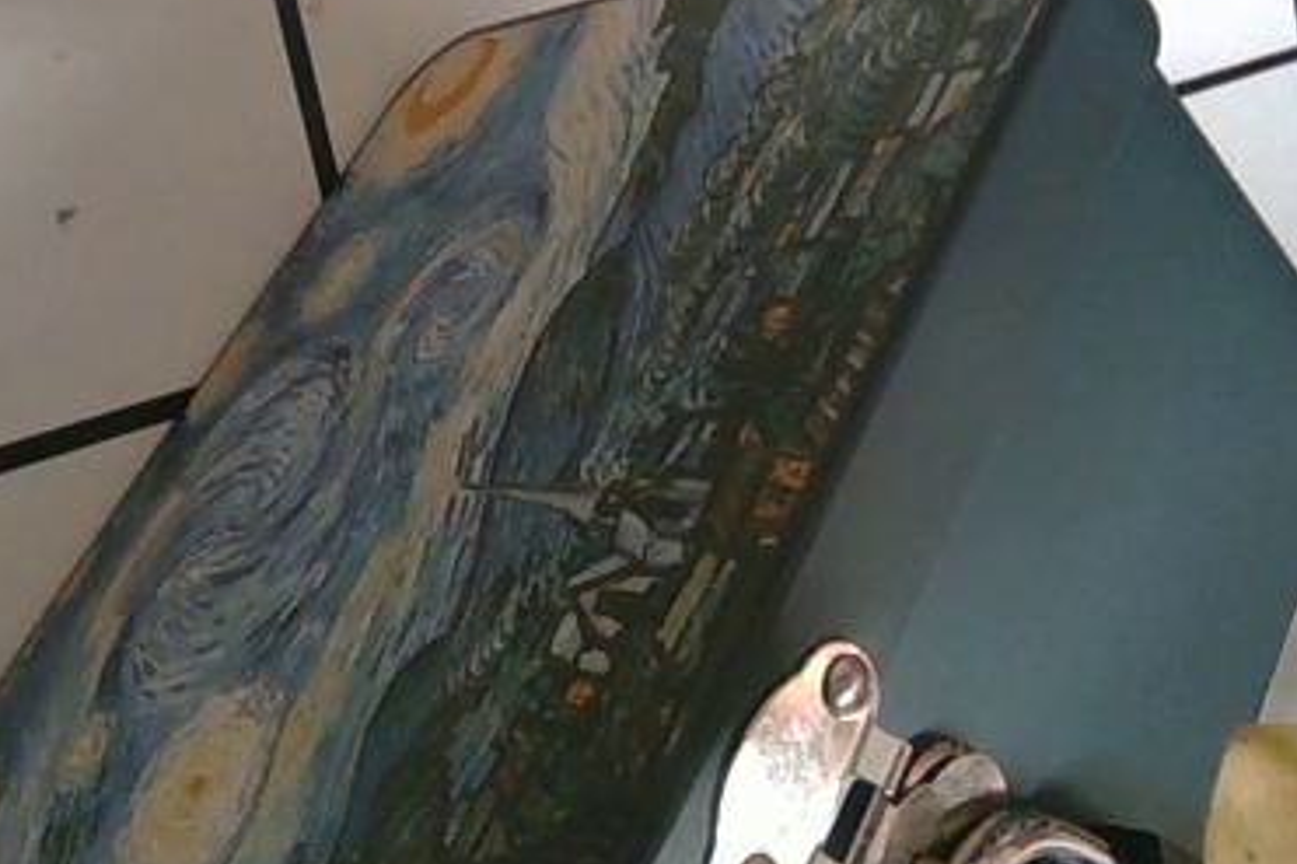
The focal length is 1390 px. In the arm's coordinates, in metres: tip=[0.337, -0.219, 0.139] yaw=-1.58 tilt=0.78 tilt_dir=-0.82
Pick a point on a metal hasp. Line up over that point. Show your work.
Metal hasp: at (851, 823)
Spot straight below the gripper: (175, 607)
Offset right in the picture ≈ 0.029 m
Offset up in the picture ≈ -0.009 m
Picture right, in the arm's axes = (cos(yaw), sin(yaw)) = (cos(-1.58), sin(-1.58)) = (-0.009, -1.000)
Picture up, in the arm's axes = (-sin(yaw), cos(yaw)) = (1.000, -0.009)
Move = offset right × picture right + offset up × picture up = 0.029 × (-0.009, -1.000) + (-0.009) × (1.000, -0.009) = (-0.009, -0.029) m
Goal = tip + move = (0.337, -0.219) + (-0.009, -0.029) = (0.328, -0.248) m
Distance to move = √((-0.009)² + (-0.029)²) = 0.030 m
Lined up to begin with (within 0.02 m)? 0.030 ≥ 0.02, so no
